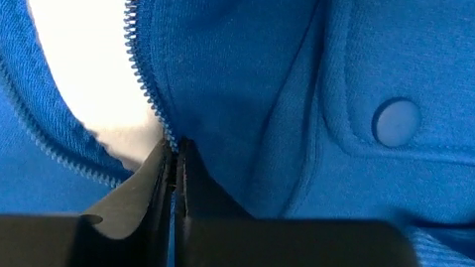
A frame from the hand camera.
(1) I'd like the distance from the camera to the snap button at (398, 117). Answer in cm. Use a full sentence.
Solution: The z-distance from the camera to the snap button at (398, 117) is 12.4 cm.
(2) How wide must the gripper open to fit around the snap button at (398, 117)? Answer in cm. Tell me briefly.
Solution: The width of the snap button at (398, 117) is 1.5 cm.
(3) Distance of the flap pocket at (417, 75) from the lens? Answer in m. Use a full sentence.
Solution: The camera sees the flap pocket at (417, 75) at a depth of 0.121 m.
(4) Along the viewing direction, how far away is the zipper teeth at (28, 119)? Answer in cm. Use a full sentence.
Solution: In camera coordinates, the zipper teeth at (28, 119) has a depth of 14.0 cm.
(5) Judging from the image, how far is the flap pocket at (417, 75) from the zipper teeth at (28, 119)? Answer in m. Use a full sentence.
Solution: The vector from the flap pocket at (417, 75) to the zipper teeth at (28, 119) has a length of 0.133 m.
